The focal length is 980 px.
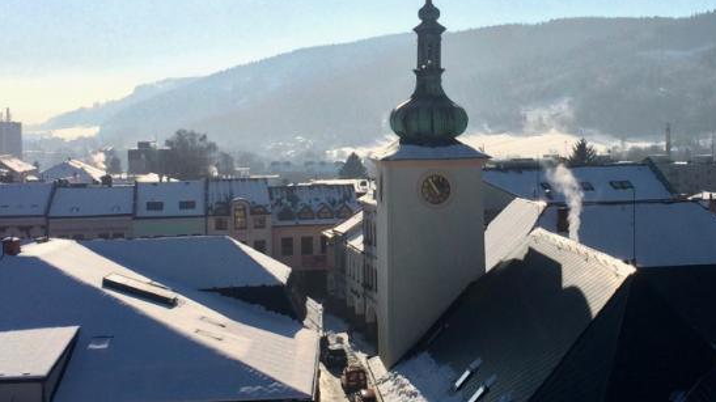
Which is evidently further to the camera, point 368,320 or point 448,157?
point 368,320

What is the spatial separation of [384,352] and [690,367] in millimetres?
14688

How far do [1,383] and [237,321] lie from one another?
8.46 meters

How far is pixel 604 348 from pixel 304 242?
178 ft

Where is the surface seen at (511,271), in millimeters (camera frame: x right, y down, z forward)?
(4309, 1984, 27583)

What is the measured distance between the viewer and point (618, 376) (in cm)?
1809

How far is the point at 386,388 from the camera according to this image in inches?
1124

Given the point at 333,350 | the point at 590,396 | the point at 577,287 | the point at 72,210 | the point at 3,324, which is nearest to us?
the point at 590,396

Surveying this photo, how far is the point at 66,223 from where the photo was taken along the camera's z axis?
71.4 metres

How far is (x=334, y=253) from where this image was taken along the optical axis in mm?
68242

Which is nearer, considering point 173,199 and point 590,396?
point 590,396

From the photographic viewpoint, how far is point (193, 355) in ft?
84.9

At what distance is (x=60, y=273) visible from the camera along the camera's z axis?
2913 cm

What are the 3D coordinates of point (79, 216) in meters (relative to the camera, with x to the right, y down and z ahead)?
(-19.66, 1.05, 71.51)

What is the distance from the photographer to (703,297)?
29.2 m

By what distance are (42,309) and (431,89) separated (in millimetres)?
13061

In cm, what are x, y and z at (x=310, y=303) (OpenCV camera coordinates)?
(-256, 563, 5536)

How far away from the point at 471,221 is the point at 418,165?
2.53 meters

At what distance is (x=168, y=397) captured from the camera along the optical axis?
2430 cm

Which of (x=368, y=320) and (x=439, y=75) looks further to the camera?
(x=368, y=320)

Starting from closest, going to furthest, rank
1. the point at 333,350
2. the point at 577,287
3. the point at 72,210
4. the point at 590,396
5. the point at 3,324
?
the point at 590,396
the point at 577,287
the point at 3,324
the point at 333,350
the point at 72,210

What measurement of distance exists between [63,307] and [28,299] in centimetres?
107

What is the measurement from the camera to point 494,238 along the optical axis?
121ft
